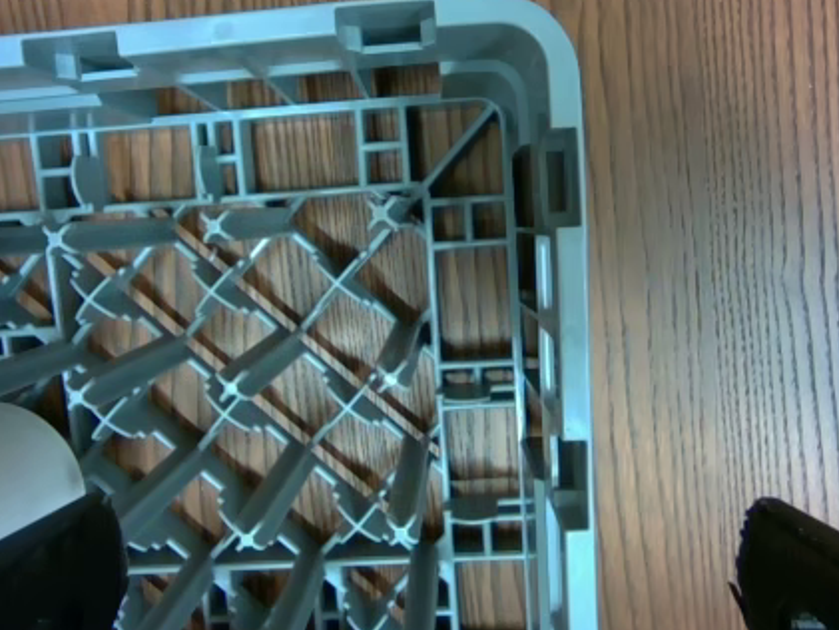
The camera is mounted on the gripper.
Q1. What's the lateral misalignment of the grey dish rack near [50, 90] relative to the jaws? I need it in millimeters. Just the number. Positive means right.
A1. -136

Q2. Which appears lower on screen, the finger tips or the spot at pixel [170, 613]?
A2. The spot at pixel [170, 613].

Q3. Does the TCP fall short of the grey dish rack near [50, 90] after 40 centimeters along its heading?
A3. No.

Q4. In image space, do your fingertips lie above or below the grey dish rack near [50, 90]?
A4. Below.

